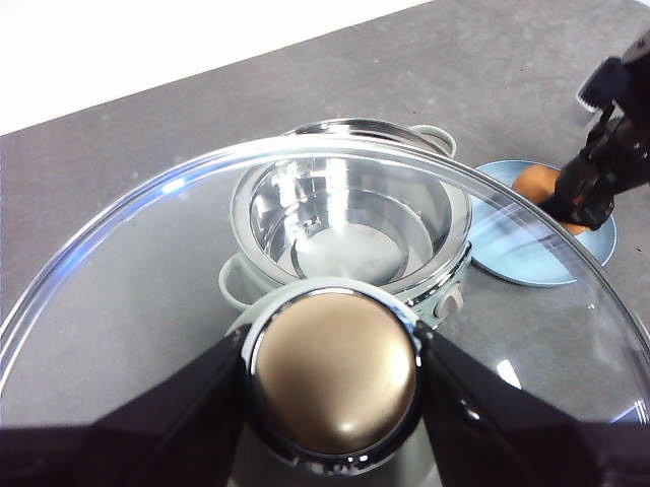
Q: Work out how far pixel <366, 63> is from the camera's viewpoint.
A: 82.7 cm.
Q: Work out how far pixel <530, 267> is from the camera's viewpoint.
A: 54.6 cm.
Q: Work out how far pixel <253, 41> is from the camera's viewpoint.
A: 83.8 cm.
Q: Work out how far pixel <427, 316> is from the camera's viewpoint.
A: 42.9 cm.
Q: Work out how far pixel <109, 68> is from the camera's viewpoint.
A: 74.5 cm.
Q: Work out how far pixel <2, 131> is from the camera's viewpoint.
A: 73.4 cm.
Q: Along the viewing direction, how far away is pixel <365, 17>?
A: 92.1 cm.
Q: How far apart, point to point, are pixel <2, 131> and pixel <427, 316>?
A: 72.8 cm.
